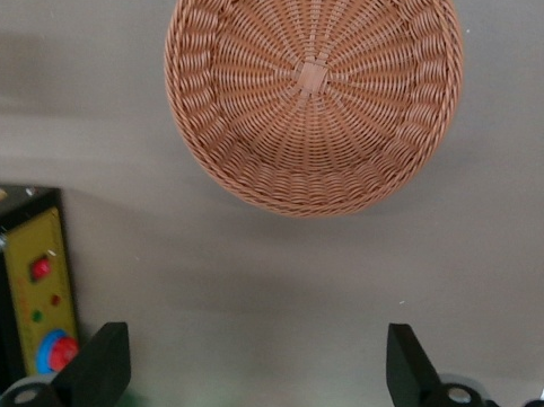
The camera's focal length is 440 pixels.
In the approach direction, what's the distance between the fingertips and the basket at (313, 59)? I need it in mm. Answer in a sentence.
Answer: Measured along the approach axis, the fingertips are short of the basket at (313, 59) by 328 mm.
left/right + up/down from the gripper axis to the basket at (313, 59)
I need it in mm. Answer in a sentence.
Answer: It's 34 mm right and 139 mm up in the gripper's frame.
